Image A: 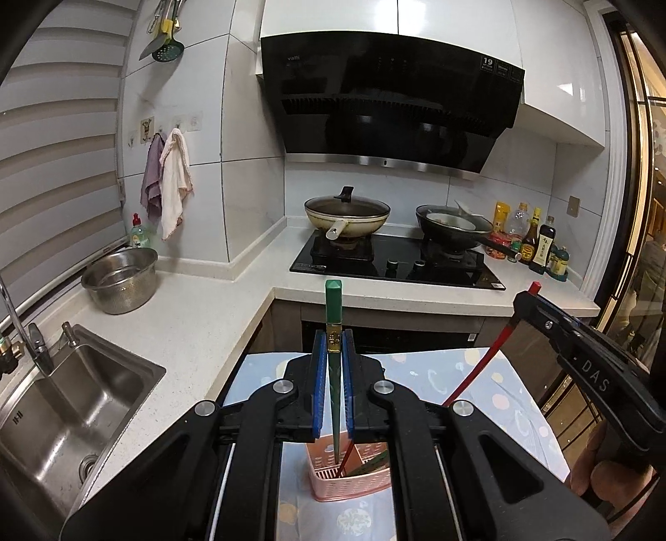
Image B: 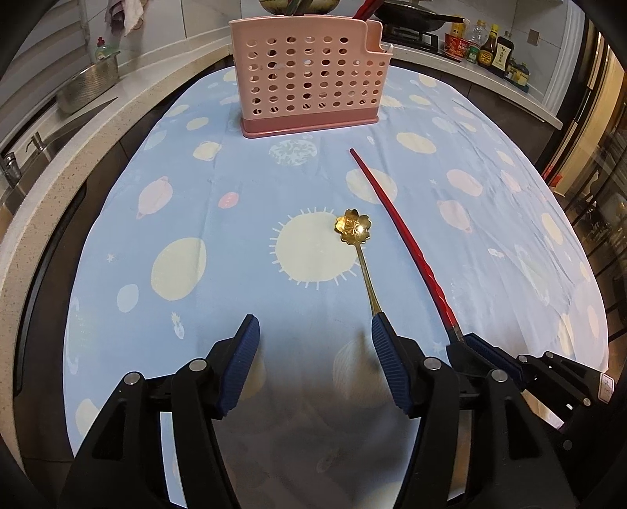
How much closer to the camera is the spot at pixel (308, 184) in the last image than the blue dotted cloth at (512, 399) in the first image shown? 215 millimeters
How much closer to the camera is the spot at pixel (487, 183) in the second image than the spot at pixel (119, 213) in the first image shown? 440 millimeters
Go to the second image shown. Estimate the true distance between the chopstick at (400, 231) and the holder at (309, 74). 192 millimeters
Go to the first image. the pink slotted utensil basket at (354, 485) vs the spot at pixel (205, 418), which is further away the pink slotted utensil basket at (354, 485)
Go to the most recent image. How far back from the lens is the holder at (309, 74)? 207 millimeters
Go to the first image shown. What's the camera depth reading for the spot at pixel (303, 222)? 1256 millimeters
